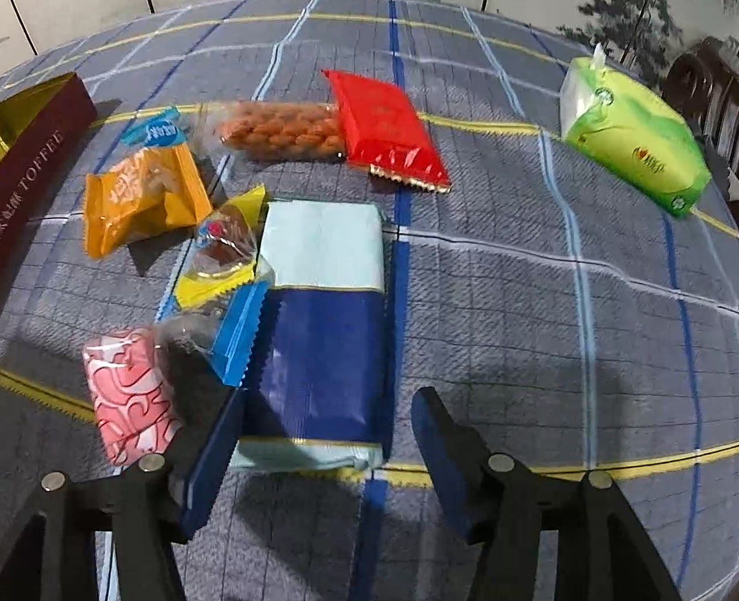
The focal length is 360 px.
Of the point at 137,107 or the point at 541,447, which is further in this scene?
the point at 137,107

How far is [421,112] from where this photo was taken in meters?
0.22

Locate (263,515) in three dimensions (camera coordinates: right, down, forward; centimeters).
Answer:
(-3.8, 8.1, 11.3)

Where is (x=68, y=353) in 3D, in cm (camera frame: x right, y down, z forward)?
(-14.8, 2.7, 12.9)

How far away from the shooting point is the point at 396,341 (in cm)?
14.9

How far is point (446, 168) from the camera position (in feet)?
0.65

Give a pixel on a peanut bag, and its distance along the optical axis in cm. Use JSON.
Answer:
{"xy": [280, 128], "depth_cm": 17.8}

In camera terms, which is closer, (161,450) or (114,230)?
(161,450)

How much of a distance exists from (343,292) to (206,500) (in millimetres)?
89

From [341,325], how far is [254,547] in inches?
3.67

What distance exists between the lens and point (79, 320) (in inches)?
5.38

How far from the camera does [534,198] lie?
19.5cm

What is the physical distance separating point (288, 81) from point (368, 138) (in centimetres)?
12.3

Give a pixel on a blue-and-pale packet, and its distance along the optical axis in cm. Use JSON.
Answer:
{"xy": [325, 315], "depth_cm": 13.1}

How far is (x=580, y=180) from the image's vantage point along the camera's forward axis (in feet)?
0.67

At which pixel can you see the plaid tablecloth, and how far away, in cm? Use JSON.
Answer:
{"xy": [564, 302], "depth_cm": 16.4}

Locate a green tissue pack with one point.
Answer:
(633,143)

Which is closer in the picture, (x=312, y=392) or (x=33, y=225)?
(x=312, y=392)

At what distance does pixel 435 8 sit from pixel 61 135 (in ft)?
1.52

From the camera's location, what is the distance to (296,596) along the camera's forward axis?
0.325ft

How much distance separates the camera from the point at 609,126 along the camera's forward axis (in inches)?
7.53
